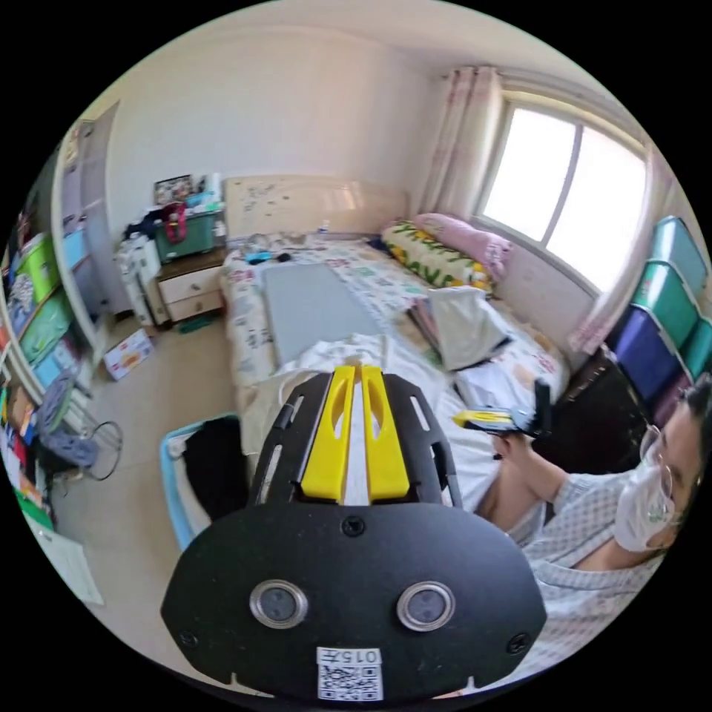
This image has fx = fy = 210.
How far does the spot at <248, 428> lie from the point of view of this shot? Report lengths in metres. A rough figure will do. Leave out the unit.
0.53

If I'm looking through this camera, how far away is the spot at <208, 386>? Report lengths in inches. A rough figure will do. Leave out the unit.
43

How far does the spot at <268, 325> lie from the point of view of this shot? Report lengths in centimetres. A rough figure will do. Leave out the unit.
83

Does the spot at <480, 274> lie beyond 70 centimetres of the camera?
Yes

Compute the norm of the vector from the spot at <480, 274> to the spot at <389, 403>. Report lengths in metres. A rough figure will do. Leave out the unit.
1.66

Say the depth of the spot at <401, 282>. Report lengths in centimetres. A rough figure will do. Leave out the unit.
137

